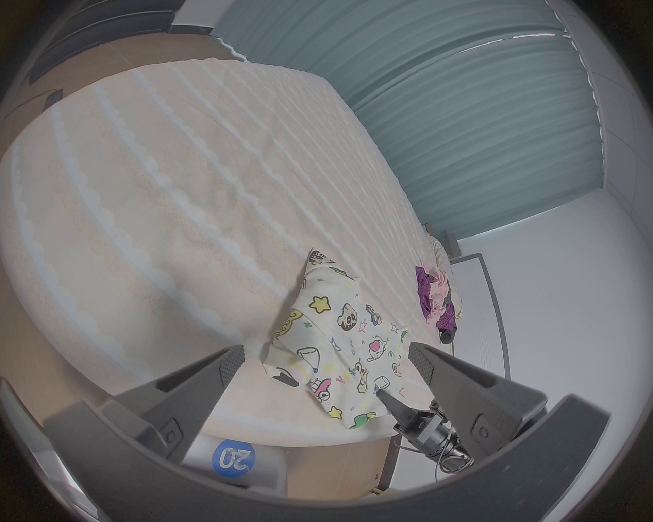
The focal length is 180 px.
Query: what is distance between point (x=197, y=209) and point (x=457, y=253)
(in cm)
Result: 216.3
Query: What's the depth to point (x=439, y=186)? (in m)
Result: 1.411
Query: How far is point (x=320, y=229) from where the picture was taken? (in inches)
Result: 12.8
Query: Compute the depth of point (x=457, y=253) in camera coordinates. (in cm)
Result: 163.9
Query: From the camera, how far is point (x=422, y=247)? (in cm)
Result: 110.2
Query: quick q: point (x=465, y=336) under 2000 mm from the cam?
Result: yes
